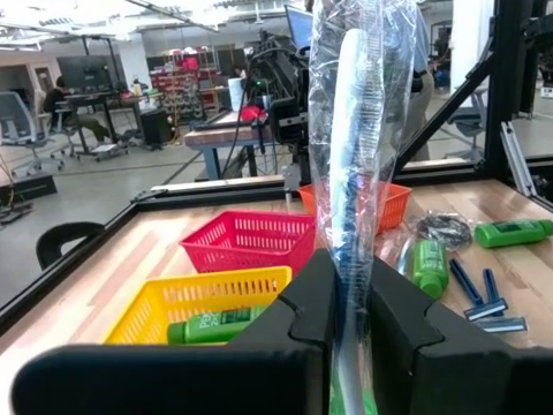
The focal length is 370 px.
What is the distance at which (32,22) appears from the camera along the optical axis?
14.163 ft

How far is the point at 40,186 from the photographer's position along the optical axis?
4.056m

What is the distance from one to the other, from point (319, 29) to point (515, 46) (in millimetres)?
724

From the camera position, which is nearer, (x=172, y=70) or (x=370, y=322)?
(x=370, y=322)

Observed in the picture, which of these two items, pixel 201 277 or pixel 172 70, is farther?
pixel 172 70

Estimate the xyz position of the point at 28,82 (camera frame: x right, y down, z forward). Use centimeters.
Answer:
(-281.6, -142.6, 451.1)

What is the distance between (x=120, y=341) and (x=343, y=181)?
305mm

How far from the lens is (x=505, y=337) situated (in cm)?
32.2

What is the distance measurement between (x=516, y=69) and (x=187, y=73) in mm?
4482

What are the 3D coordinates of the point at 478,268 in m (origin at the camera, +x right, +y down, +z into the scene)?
(0.245, 0.073, 0.429)

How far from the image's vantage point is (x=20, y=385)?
1.47 inches

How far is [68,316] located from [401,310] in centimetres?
49.1

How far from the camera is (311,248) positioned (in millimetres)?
504

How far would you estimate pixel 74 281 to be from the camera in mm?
545

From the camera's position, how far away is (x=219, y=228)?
0.550 m

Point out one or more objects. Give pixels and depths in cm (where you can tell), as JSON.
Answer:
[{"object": "clear-wrapped plastic stick", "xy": [357, 115]}, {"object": "wrapped stick", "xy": [346, 271], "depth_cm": 9.0}]

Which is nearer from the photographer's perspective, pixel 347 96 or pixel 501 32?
pixel 347 96

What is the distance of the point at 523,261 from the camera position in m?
0.427
